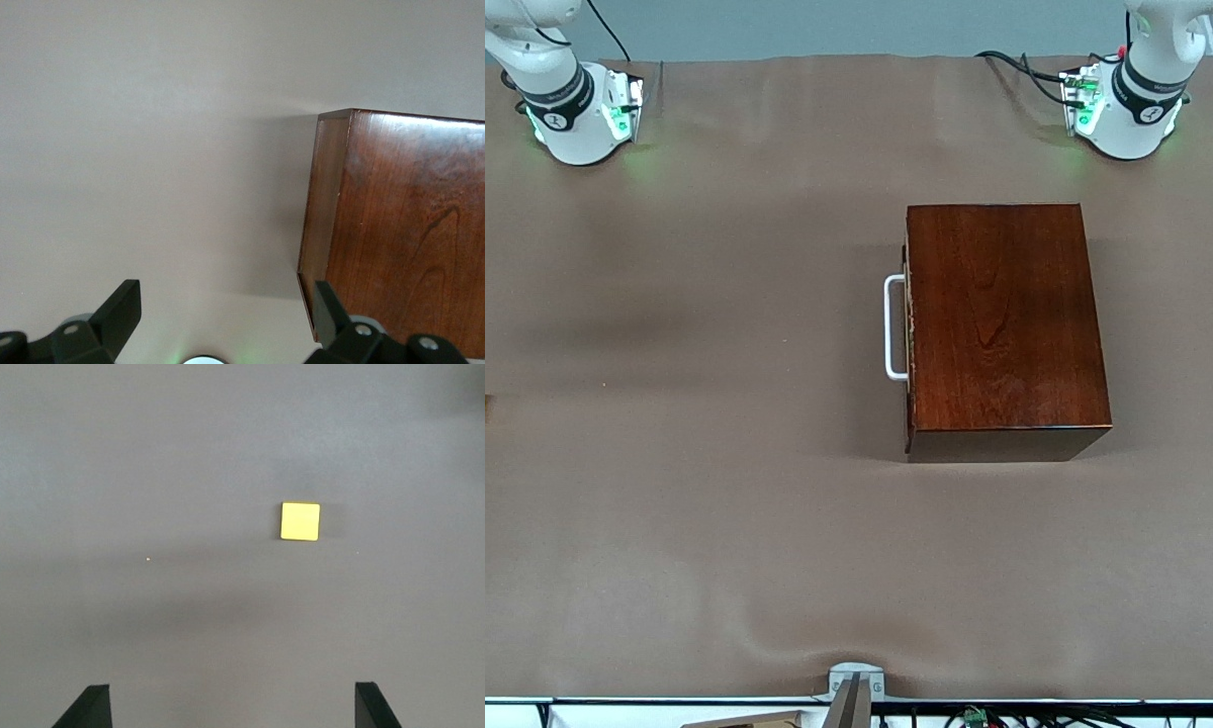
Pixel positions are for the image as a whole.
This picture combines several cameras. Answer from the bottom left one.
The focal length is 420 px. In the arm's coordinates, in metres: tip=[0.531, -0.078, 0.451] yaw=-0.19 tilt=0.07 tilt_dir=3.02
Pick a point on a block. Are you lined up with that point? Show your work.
Block: pixel (302, 520)
Where the gripper would land: (273, 543)
Error right in the picture ≈ 0.042 m
Error up in the picture ≈ 0.037 m
Picture right, in the arm's axes = (cos(yaw), sin(yaw)) = (cos(-0.19), sin(-0.19)) = (0.982, -0.189)
Picture up, in the arm's axes = (-sin(yaw), cos(yaw)) = (0.189, 0.982)
Move = error right × picture right + error up × picture up = 0.042 × (0.982, -0.189) + 0.037 × (0.189, 0.982) = (0.048, 0.028) m
New position = tip + move = (0.531, -0.078) + (0.048, 0.028) = (0.579, -0.050) m
Length of the move = √(0.048² + 0.028²) = 0.056 m
Lined up (within 0.02 m)? 0.056 ≥ 0.02, so no
